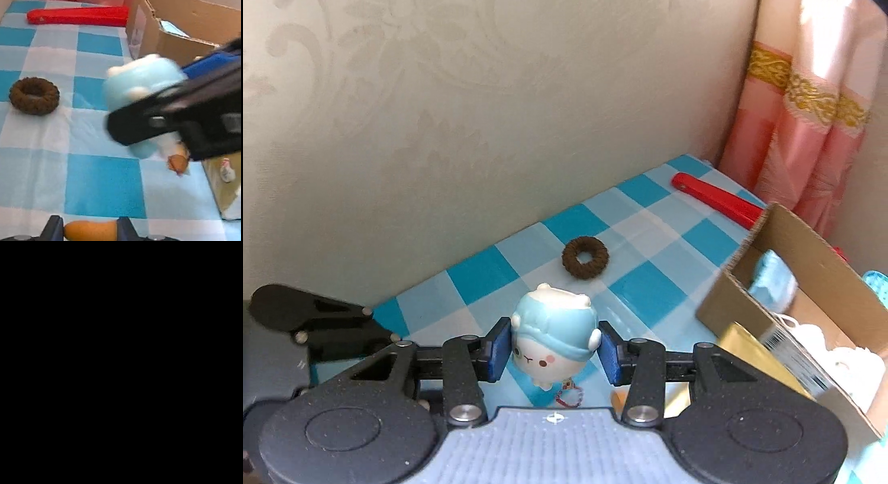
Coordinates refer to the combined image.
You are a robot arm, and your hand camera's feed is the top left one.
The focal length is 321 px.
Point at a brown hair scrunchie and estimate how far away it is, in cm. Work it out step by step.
Position in the image: (35, 97)
Edge pixels: (8, 96), (59, 96)
Span in pixels = 59 - 8 = 51 px
True span ≈ 4.5 cm
Distance from the camera = focal length · true span / span in pixels = 321 · 4.5 / 51 = 28.3 cm
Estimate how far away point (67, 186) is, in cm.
22.3
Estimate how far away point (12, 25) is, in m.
0.406
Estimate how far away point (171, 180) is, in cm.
23.8
